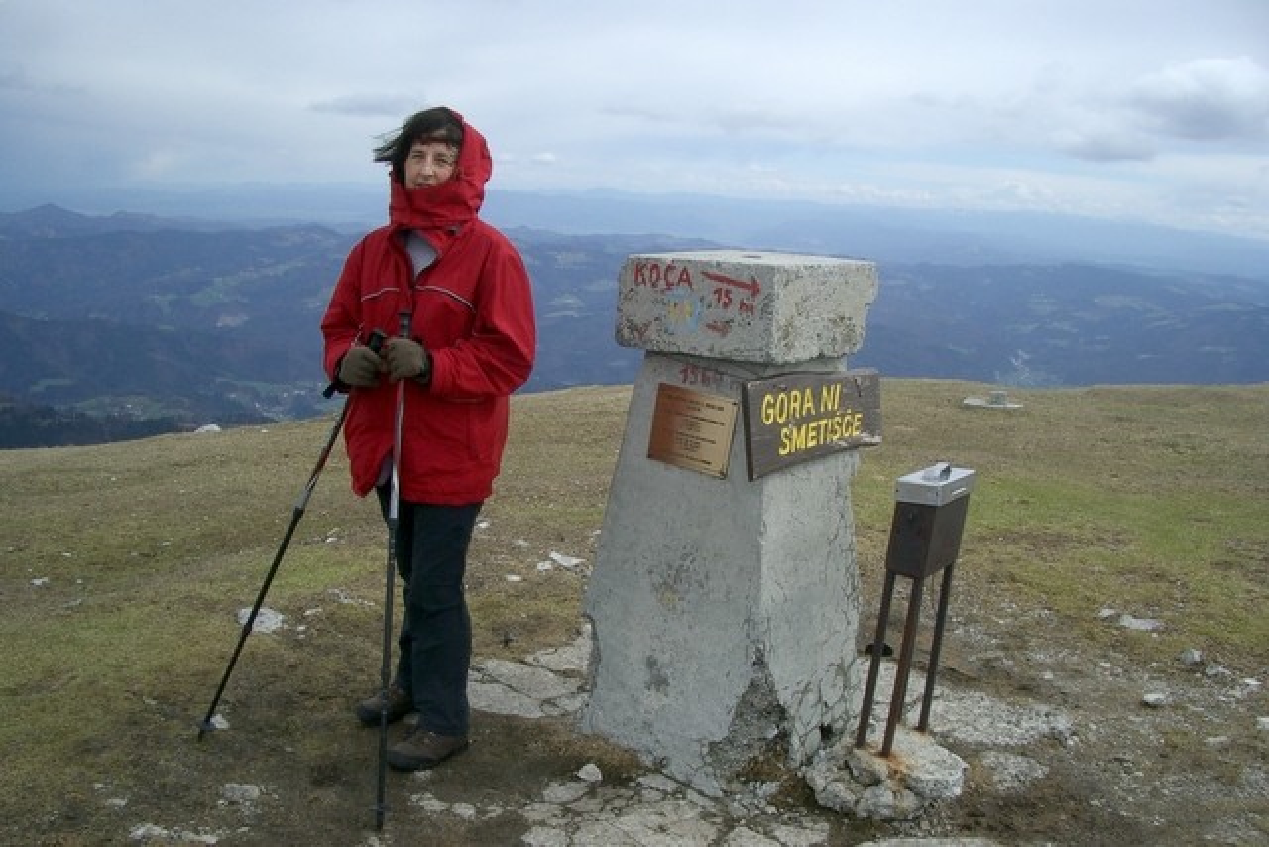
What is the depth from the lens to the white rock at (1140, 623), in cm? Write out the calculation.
Edge pixels: (1118, 620), (1162, 628)
Actual size across the line of sight ≈ 38.0 cm
Size in pixels = √((1162 − 1118)² + (628 − 620)²) = 45 px
Focal length ≈ 1050 px
Distance from the camera = focal length × actual size ÷ size in pixels = 1050 × 38.0 ÷ 45 = 886.7 cm
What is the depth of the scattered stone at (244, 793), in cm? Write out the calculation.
Edge pixels: (220, 792), (262, 795)
Actual size across the line of sight ≈ 21.0 cm
Size in pixels = √((262 − 220)² + (795 − 792)²) = 42 px
Distance from the camera = focal length × actual size ÷ size in pixels = 1050 × 21.0 ÷ 42 = 525.0 cm
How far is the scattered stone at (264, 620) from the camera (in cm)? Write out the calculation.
Edge pixels: (238, 620), (285, 620)
Actual size across the line of sight ≈ 33.9 cm
Size in pixels = 285 − 238 = 47 px
Distance from the camera = focal length × actual size ÷ size in pixels = 1050 × 33.9 ÷ 47 = 757.3 cm
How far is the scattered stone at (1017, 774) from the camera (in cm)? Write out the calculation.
Edge pixels: (977, 763), (1048, 771)
Actual size across the line of sight ≈ 42.7 cm
Size in pixels = √((1048 − 977)² + (771 − 763)²) = 71 px
Distance from the camera = focal length × actual size ÷ size in pixels = 1050 × 42.7 ÷ 71 = 631.5 cm
